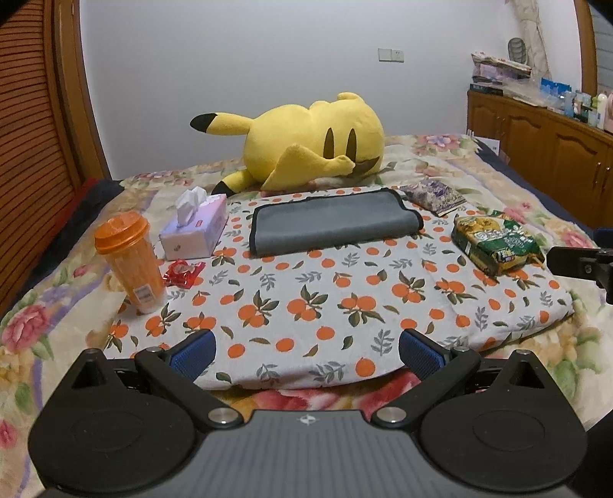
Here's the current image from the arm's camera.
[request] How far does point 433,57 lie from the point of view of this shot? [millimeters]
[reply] 1383 mm.
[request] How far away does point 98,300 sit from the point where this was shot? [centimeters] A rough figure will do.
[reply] 42 cm.
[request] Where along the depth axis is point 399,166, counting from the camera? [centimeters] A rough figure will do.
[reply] 82 cm.
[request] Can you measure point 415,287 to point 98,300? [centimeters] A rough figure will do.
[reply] 54 cm.
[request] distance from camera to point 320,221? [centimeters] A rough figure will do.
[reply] 51 cm.
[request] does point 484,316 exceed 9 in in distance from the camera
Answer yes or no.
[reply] Yes.
